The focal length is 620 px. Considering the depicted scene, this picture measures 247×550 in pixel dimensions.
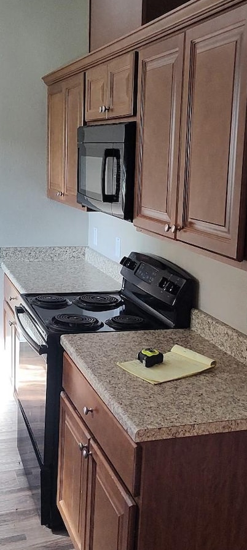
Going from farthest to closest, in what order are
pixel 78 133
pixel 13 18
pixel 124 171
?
pixel 13 18 → pixel 78 133 → pixel 124 171

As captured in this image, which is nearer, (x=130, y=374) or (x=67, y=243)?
(x=130, y=374)

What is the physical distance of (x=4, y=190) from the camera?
4068 millimetres

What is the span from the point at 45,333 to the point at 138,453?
0.91m

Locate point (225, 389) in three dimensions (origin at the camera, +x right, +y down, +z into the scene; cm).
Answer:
(31, 35, 186)

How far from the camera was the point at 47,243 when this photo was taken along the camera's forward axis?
4.23 metres

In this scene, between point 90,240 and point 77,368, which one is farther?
point 90,240

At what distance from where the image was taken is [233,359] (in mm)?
2167

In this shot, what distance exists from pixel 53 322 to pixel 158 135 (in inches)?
34.2

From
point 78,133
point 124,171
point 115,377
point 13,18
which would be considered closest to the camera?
point 115,377

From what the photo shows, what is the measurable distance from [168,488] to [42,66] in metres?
3.09

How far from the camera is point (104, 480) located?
1918mm

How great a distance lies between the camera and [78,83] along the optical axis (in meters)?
3.14

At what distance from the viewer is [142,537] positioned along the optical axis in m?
1.68

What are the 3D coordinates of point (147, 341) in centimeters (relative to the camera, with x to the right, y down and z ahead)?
(9, 25, 233)

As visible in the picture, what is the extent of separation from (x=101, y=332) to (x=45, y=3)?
8.21 feet

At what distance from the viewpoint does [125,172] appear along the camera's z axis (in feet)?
8.01

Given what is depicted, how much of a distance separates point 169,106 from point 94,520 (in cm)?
141

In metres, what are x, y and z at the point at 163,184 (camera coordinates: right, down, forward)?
(0.14, -0.32, 2.17)

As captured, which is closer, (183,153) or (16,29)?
(183,153)

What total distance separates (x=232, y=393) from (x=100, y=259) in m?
2.12

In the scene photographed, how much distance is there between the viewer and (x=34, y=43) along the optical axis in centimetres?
396

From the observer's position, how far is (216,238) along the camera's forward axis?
180 cm
